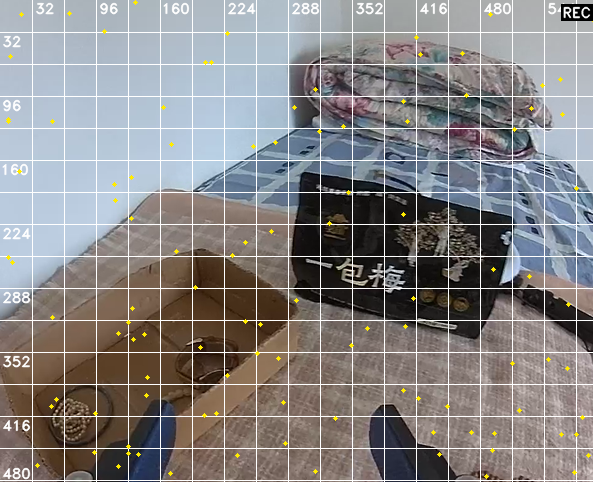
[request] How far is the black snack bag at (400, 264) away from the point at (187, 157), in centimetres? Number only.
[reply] 52.8
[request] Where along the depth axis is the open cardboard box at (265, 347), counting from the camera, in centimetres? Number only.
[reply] 30.7
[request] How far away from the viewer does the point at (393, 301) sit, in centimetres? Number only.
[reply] 41.0
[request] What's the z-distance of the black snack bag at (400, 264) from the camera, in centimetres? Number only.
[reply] 40.3
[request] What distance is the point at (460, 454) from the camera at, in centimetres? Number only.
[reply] 27.3
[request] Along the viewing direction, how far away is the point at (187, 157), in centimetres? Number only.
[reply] 75.6
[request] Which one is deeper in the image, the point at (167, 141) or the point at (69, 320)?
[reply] point at (167, 141)
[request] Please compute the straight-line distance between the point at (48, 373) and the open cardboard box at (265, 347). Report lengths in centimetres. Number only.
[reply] 23.1
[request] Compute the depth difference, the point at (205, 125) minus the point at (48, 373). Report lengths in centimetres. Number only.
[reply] 47.8
